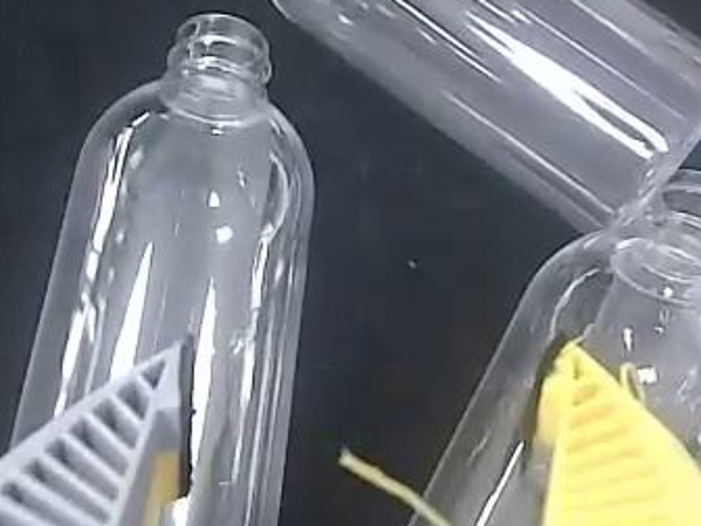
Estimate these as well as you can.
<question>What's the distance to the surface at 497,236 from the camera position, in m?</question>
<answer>About 0.202 m.</answer>
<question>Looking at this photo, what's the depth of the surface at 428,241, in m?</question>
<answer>0.199 m from the camera.</answer>
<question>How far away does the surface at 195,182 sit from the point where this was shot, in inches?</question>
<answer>It's roughly 6.4 in from the lens.</answer>
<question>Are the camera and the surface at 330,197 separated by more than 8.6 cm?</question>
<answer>Yep.</answer>
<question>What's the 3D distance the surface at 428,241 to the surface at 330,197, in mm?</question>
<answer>23 mm or so.</answer>
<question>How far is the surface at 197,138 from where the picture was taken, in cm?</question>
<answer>Roughly 16.5 cm from the viewpoint.</answer>
